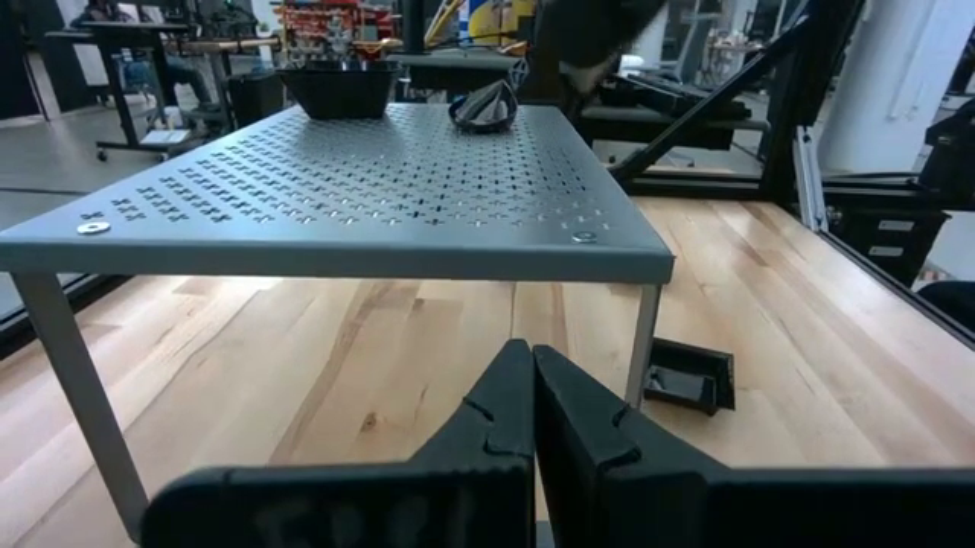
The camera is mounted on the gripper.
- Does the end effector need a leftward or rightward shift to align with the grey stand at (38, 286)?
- That's left.
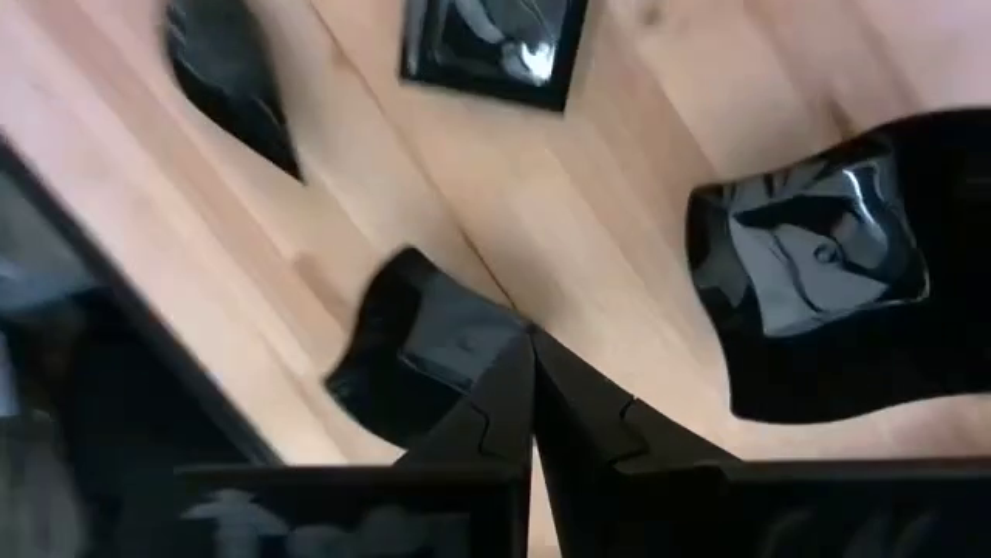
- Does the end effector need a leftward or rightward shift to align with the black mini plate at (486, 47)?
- That's left.
